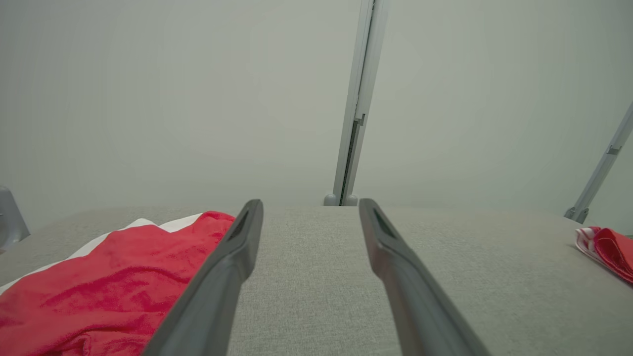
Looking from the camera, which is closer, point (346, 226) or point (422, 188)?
point (346, 226)

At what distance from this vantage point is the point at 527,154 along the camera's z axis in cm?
84.3

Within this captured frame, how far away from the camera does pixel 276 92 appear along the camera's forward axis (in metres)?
0.646

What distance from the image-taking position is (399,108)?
711mm

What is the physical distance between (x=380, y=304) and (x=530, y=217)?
0.486 metres

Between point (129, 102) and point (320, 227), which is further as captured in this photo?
point (129, 102)

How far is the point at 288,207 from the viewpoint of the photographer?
45.2cm

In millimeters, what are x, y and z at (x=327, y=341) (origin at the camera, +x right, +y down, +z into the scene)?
(9, 134, 211)

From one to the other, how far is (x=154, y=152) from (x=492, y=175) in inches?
43.48

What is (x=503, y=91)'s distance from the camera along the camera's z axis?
0.729 metres

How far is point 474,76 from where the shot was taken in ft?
2.289

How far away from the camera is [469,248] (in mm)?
361

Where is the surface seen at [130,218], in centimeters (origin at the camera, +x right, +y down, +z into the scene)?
(-29.2, 4.5, 37.3)

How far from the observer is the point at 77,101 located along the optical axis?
0.583 meters

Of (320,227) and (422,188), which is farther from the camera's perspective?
(422,188)

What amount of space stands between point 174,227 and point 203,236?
0.269 feet

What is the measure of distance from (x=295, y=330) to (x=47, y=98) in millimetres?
823

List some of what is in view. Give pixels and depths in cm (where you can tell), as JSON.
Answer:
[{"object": "cloth", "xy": [606, 249]}, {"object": "garment", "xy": [109, 287], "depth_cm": 21.2}]
